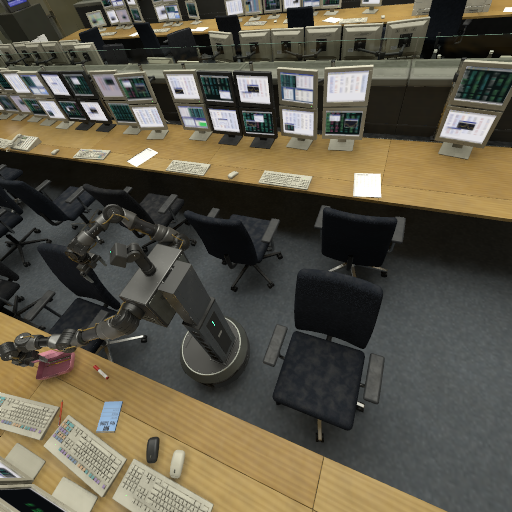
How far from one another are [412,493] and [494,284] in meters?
1.79

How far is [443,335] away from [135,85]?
3708mm

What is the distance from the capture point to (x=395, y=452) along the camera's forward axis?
186.5cm

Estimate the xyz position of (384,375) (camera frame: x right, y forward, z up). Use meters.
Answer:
(0.973, 2.151, -0.905)

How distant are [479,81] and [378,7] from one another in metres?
4.51

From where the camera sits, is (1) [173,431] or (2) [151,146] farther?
(2) [151,146]

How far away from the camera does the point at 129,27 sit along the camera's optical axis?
6.90 metres

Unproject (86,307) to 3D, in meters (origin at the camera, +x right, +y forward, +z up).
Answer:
(-1.383, 2.318, -0.420)

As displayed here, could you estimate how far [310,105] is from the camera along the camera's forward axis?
247.1cm

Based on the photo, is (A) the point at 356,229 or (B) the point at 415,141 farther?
(B) the point at 415,141

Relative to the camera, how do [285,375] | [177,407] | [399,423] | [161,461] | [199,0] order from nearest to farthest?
[161,461], [177,407], [285,375], [399,423], [199,0]

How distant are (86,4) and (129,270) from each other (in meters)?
8.25

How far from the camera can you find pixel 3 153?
5.43 metres

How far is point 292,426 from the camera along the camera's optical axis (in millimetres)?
2038

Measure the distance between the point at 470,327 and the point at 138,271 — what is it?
2505 mm

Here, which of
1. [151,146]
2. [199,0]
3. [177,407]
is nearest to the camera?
[177,407]

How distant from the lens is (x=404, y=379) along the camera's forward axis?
6.939 feet

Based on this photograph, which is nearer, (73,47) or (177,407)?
(177,407)

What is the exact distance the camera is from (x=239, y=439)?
4.602ft

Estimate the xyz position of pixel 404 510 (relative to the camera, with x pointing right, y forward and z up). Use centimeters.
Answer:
(61.0, 116.7, -104.5)

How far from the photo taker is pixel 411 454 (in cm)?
184.7

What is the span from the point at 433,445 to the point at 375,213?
7.036 ft

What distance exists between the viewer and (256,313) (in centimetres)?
261.9
